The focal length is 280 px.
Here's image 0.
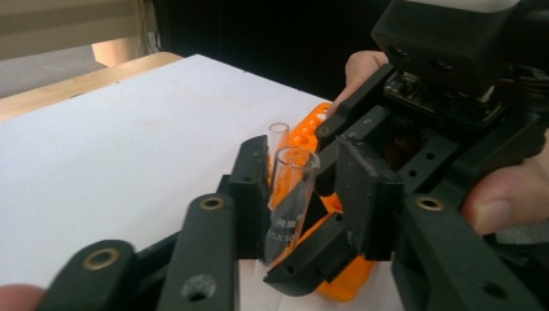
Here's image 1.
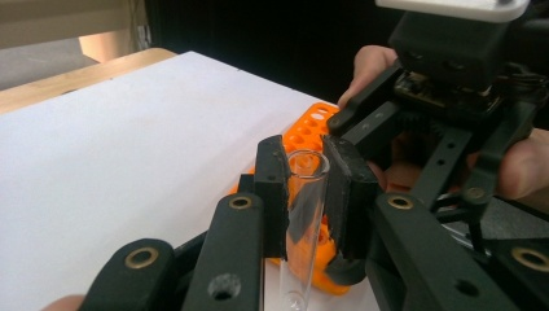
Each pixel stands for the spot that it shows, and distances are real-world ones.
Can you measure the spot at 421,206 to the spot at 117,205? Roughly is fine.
284 mm.
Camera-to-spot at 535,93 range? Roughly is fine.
126 mm.
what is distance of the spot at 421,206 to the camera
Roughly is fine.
72 mm.
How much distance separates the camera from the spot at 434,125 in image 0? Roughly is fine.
122 mm.
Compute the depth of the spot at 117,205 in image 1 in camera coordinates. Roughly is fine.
277 mm.
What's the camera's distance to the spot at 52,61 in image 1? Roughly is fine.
1872 mm.
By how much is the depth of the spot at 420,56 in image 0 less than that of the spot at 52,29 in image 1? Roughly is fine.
1268 mm.
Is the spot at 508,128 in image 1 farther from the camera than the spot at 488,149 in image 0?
Yep.
